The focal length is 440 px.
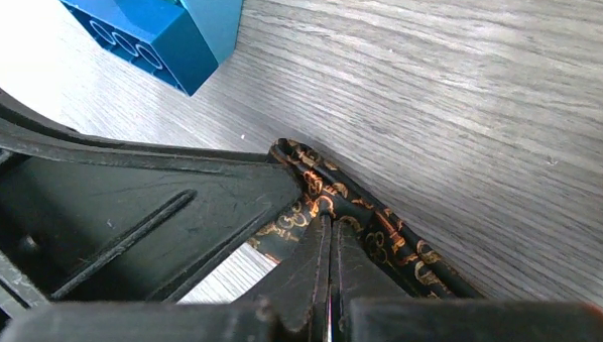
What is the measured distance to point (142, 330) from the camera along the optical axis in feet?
0.111

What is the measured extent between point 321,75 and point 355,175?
0.126ft

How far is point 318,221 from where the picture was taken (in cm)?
14.0

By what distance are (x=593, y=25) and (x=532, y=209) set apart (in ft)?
0.151

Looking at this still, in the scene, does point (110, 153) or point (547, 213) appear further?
point (110, 153)

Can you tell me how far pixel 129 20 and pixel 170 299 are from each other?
0.345 ft

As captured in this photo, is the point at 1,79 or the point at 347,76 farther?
the point at 1,79

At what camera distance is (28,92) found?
46.1cm

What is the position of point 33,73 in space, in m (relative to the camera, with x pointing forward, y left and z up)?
(0.451, 0.261, 0.096)

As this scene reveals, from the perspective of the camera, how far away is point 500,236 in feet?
0.382

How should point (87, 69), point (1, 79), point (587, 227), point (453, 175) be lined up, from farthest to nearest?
point (1, 79) → point (87, 69) → point (453, 175) → point (587, 227)

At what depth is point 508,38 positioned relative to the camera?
0.107 m

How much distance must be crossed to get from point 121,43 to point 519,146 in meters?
0.165

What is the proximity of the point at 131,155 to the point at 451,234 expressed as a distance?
100 millimetres

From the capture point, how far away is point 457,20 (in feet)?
0.383

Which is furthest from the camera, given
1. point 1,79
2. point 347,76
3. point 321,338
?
point 1,79

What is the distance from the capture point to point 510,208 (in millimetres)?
113

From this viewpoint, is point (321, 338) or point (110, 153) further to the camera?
point (110, 153)

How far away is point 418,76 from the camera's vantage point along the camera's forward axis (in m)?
0.129

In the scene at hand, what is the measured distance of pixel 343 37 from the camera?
0.149m

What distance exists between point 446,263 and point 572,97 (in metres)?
0.059

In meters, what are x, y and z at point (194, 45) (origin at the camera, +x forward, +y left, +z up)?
(0.178, 0.042, 0.050)

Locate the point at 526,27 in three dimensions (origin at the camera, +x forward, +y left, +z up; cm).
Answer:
(10.3, -5.6, 3.5)
